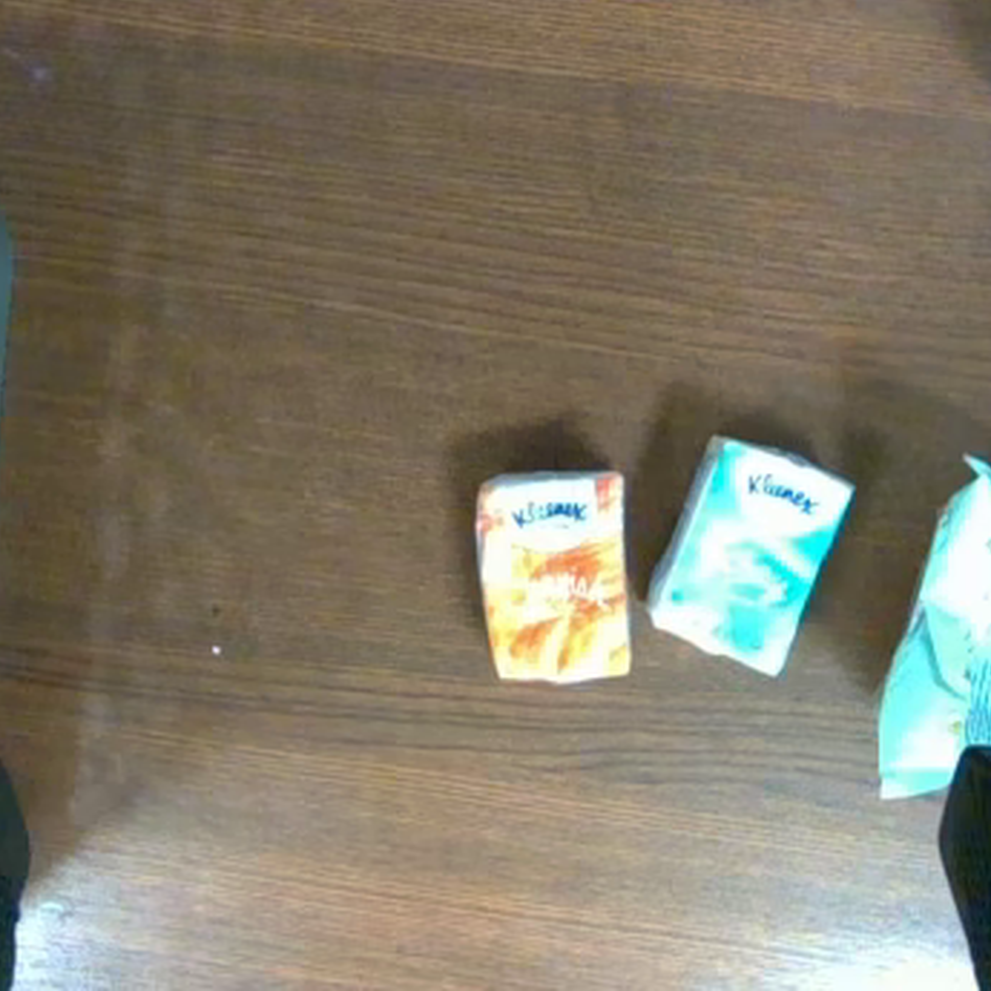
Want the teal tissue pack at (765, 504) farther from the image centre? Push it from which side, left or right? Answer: Left.
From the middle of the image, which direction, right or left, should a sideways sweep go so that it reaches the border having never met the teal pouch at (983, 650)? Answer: Left.
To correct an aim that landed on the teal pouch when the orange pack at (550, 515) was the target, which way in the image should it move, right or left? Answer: Left.
